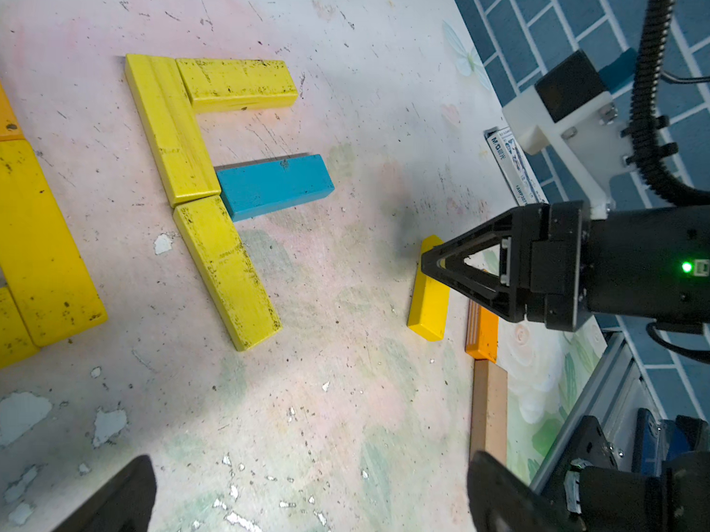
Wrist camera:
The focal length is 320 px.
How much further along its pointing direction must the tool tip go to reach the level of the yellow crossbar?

198 millimetres

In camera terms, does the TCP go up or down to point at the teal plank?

up

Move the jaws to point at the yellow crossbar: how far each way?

left 52 millimetres, up 100 millimetres

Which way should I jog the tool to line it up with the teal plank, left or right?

left

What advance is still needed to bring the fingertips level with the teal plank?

163 millimetres

